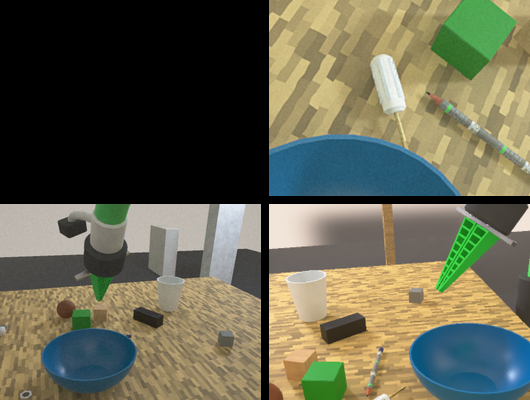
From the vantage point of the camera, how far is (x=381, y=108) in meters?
0.297

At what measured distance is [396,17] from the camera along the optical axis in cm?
32.5

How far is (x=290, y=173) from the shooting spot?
23.9 cm

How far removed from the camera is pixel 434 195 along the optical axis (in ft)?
0.782

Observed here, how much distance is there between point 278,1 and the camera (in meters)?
0.314
